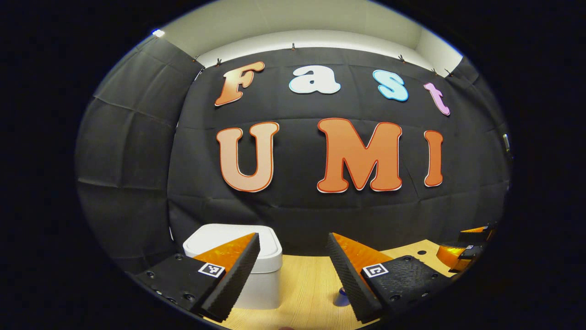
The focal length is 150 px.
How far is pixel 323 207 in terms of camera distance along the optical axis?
584 mm

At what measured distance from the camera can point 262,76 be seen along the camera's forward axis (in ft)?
2.213

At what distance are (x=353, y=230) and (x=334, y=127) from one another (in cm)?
51.3

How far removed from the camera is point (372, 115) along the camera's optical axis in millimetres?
538

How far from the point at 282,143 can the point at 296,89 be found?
327 mm

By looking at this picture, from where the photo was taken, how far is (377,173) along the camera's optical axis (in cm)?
52.7

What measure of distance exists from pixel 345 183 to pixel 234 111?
68.0 cm

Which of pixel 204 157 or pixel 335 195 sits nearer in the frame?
pixel 335 195

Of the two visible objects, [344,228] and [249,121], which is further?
[249,121]

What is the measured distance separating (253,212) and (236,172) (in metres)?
0.232

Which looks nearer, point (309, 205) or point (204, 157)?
point (309, 205)

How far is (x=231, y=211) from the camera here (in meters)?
0.654

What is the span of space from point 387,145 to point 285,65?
2.383 feet

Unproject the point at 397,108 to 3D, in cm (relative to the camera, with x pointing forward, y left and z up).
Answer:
(50.8, -49.3, 31.9)

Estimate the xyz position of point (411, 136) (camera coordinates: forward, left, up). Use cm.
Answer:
(49.5, -54.4, 16.4)

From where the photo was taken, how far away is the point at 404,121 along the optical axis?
1.639ft

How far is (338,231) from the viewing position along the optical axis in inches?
22.57

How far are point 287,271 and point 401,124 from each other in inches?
34.99

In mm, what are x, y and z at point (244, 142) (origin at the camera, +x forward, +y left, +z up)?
(661, 229, 136)

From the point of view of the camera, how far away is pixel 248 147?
65.6 cm

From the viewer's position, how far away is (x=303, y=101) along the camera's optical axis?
60.8 centimetres
